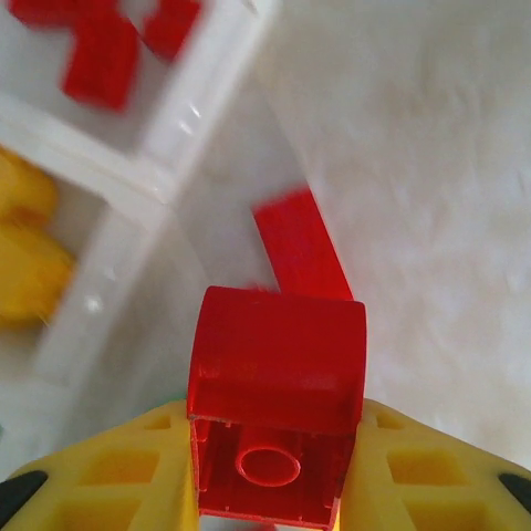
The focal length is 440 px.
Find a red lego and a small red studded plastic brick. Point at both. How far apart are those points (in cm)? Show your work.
Red lego: at (278, 362), depth ~ 7.8 cm
Small red studded plastic brick: at (101, 76), depth ~ 24.0 cm
Offset in the image plane ~ 15.5 cm
Depth offset = 24.0 - 7.8 = 16.2 cm
Distance = sqrt(offset in the image plane**2 + depth offset**2) = sqrt(15.5**2 + 16.2**2) = 22.4 cm
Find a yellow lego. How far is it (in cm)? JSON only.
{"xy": [7, 282], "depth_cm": 21.1}
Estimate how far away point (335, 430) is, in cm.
7.9
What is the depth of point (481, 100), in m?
0.216
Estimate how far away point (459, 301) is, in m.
0.212
